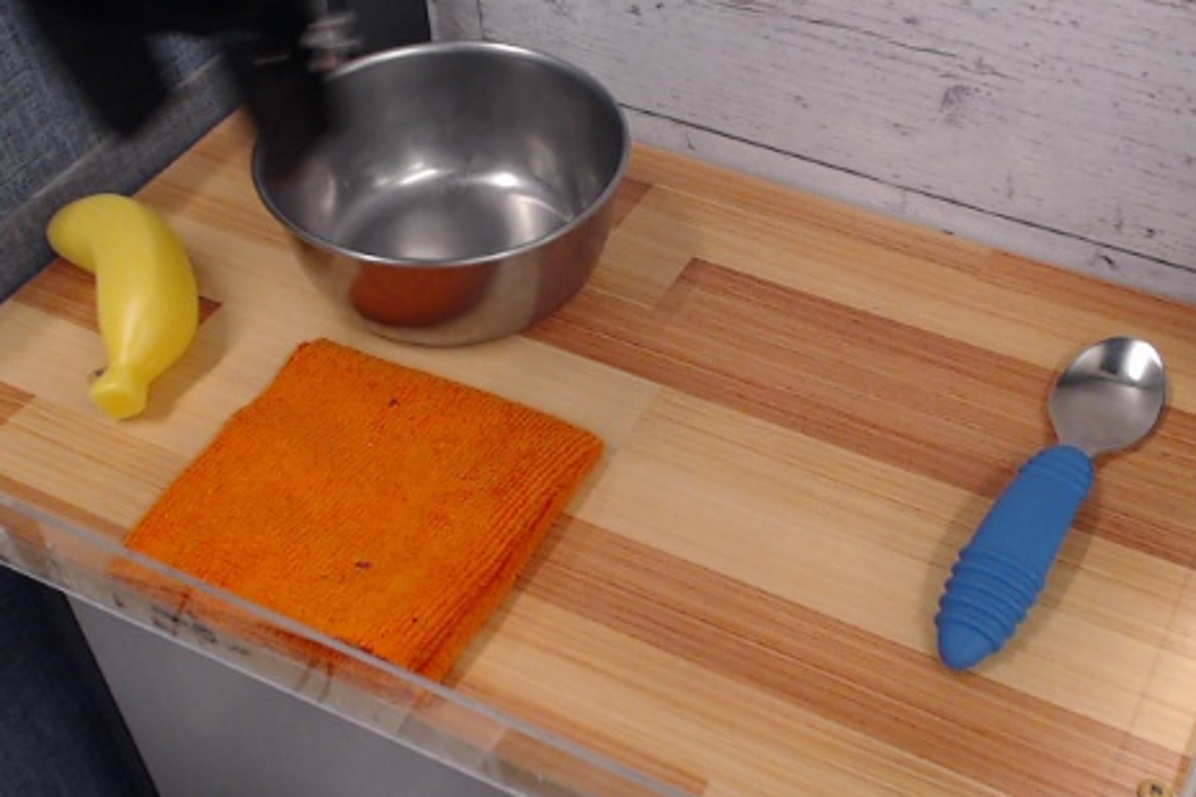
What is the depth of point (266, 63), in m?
0.383
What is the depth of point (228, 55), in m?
0.383
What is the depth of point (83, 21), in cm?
41.4
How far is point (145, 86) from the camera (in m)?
0.440
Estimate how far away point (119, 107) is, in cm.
43.4
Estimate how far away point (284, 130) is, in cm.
40.0
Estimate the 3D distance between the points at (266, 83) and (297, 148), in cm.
2.5
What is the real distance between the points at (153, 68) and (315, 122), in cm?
5.9
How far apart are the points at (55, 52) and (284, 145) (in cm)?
7.1
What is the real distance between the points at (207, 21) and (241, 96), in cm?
2.0
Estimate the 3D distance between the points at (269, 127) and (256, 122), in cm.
0.4
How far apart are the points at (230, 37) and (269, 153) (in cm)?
3.8
